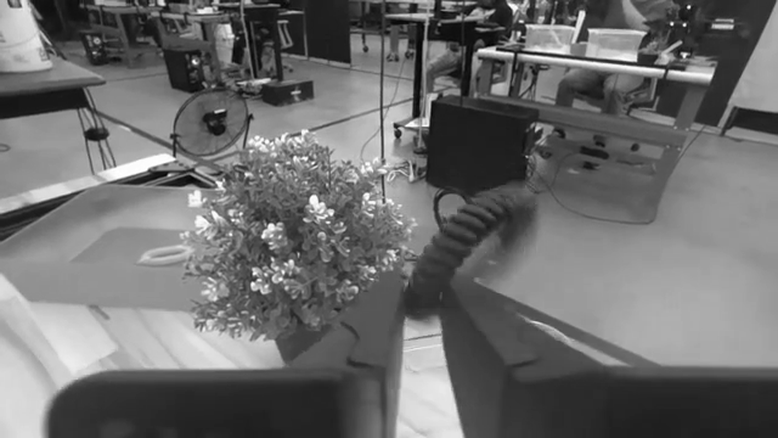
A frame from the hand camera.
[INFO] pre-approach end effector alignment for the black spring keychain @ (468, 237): Right 1 cm / up 2 cm
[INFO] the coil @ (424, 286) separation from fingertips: 1 cm
